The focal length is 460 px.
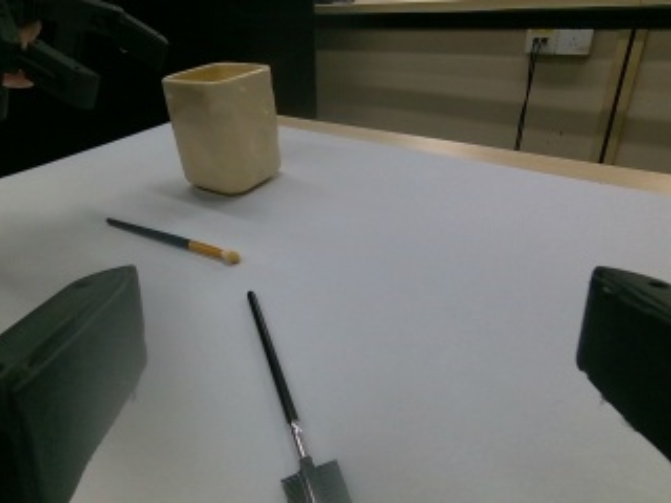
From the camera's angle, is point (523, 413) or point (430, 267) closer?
point (523, 413)

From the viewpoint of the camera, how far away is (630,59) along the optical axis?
1.232 metres

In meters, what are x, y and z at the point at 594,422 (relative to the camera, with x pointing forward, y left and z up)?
(0.209, -0.117, -0.077)

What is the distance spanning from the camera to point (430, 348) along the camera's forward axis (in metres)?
0.256

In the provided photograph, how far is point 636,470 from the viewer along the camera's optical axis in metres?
0.189

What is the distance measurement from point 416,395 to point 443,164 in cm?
30.8

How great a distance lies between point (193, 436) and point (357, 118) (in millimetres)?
1671

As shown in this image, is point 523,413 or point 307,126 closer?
point 523,413

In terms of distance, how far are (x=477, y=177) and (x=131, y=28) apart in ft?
1.067

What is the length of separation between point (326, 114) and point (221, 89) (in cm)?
150.7

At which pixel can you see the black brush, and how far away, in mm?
(275,367), 244 mm

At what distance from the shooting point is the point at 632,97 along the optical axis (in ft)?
4.175

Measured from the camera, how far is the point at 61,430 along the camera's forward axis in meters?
0.062

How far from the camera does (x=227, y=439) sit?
0.702ft

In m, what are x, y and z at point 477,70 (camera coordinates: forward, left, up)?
(1.442, -0.444, 0.571)

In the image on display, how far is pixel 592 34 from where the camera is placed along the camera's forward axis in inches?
48.77

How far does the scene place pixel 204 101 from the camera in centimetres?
39.4

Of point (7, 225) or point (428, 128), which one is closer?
point (7, 225)
